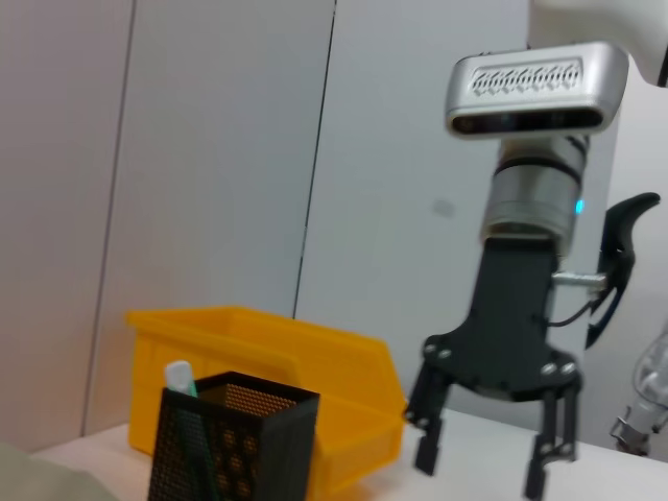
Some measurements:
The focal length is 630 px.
1. Please tell me the depth of pixel [199, 292] as seen from the camera. Report lengths in centimetres.
70.7
2. camera to pixel [396, 430] distance pls
Report lengths in centimetres.
53.5
3. depth of pixel [458, 252]
Report lengths in centimetres.
86.6
4. What's the depth to pixel [66, 97]? Report lengths in centimetres.
50.6
5. Depth-wise, which is further back, pixel [117, 477] or pixel [270, 265]?
pixel [270, 265]
6. Less than 100 centimeters between the lens and pixel [642, 257]?
no
